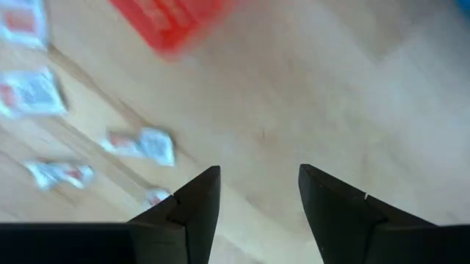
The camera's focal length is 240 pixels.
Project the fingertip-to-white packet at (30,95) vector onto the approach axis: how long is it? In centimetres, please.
9.1 cm
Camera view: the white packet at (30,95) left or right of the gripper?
left
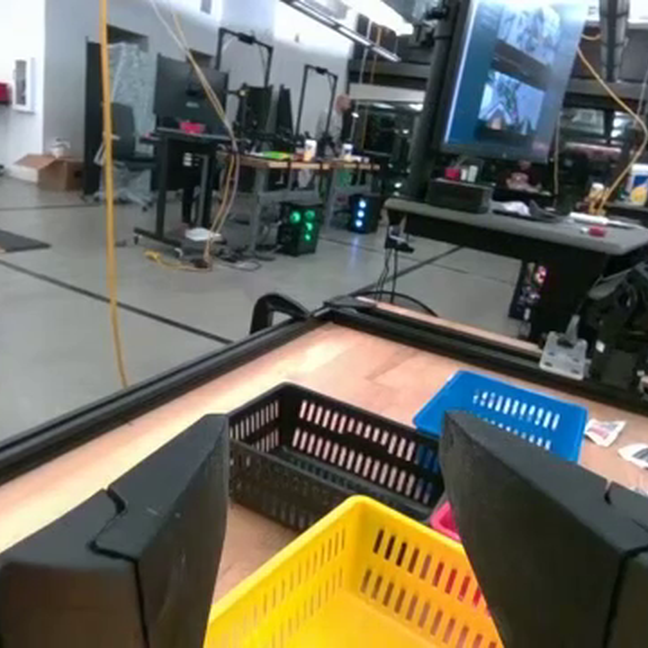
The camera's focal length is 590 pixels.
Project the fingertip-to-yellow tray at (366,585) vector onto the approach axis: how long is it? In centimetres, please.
15.8 cm
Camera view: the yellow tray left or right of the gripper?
right
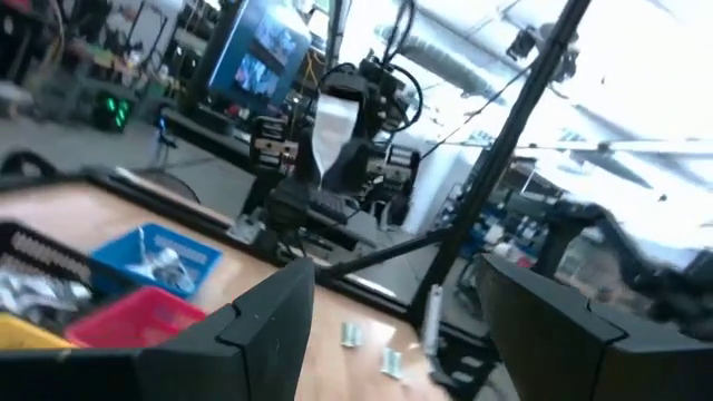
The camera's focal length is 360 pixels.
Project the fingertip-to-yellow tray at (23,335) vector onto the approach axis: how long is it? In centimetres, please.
10.7 cm
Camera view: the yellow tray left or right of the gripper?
left
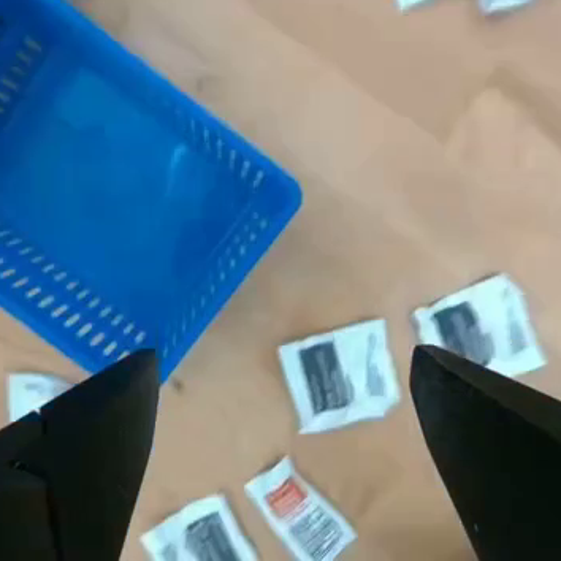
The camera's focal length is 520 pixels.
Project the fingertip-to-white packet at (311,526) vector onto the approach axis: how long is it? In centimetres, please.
11.8 cm
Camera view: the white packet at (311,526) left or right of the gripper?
right
